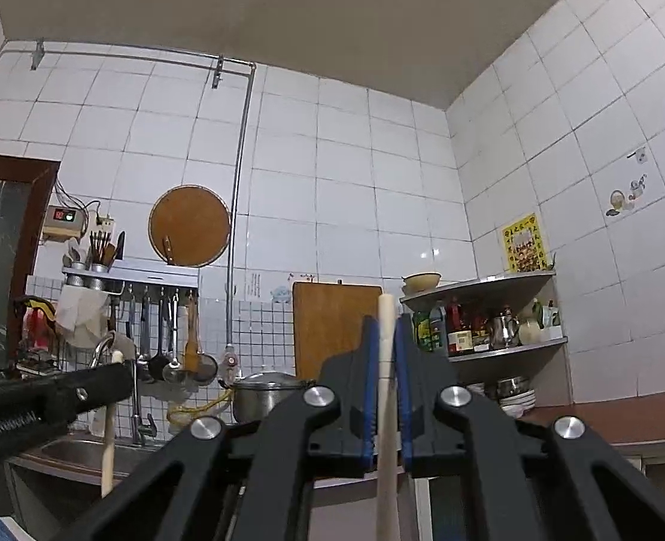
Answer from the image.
Which object has the greater depth, point (452, 150) or point (656, 93)? Use a full sentence. -> As for point (452, 150) and point (656, 93), the farther away is point (452, 150).
How far from the camera would you say point (495, 213) is? Round it. Use a full sentence. -> The estimated depth of point (495, 213) from the camera is 6 feet.
Find the distance between point (642, 130) and the camera. Round it. Use a full sentence. -> From the look of it, point (642, 130) is 3 feet from the camera.
Let me know the depth of point (516, 99). Round it. Use a full sentence. -> The picture puts point (516, 99) at a depth of 6 feet.
Compute the norm of the vector from point (516, 99) to point (642, 130). Round it. Use a full sentence. -> A straight line from point (516, 99) to point (642, 130) would be 3 feet long.
Depth reading at point (545, 334)? Round it. Use a full sentence. -> Seen from the camera, point (545, 334) lies at a depth of 5 feet.
Where along the depth axis is point (219, 269), counting from the camera? Round it. Use a full sentence. -> The picture puts point (219, 269) at a depth of 5 feet.
Measure point (219, 269) to point (495, 213), straight line. Round it. Use a full sentence. -> The straight-line distance between point (219, 269) and point (495, 213) is 5 feet.
